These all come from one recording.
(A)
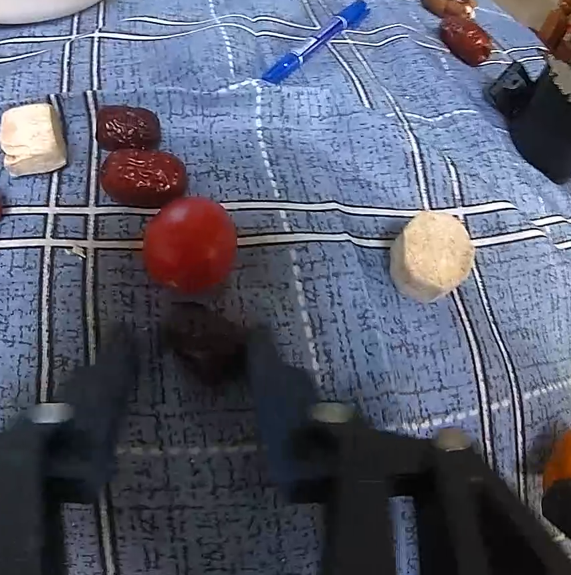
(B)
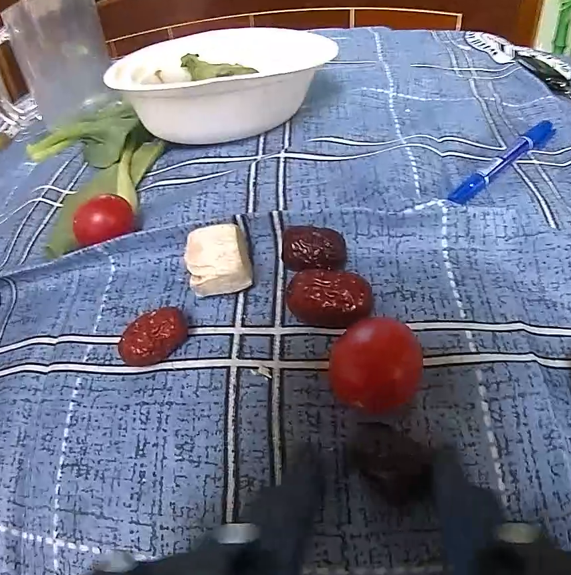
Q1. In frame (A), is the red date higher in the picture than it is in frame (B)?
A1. Yes.

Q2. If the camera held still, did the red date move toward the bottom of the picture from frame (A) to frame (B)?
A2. Yes.

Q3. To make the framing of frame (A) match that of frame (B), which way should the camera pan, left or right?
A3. Left.

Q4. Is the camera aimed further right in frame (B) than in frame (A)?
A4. No.

